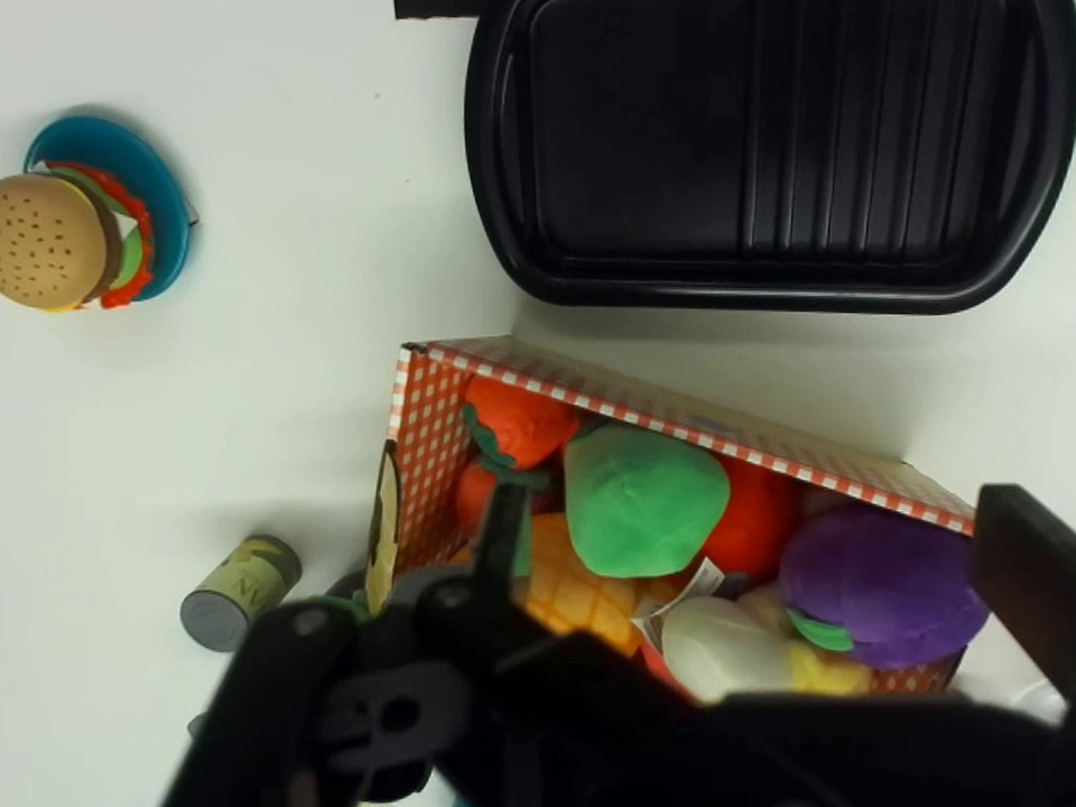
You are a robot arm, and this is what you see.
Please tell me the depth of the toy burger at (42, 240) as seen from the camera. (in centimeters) ~39.4 centimeters
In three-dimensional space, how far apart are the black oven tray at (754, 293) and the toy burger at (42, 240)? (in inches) ~13.4 inches
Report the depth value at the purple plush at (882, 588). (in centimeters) ~32.8 centimeters
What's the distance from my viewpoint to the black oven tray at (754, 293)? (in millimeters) ~384 millimeters
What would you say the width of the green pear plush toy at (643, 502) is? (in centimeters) ~6.6 centimeters
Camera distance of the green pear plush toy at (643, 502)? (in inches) ~12.6 inches
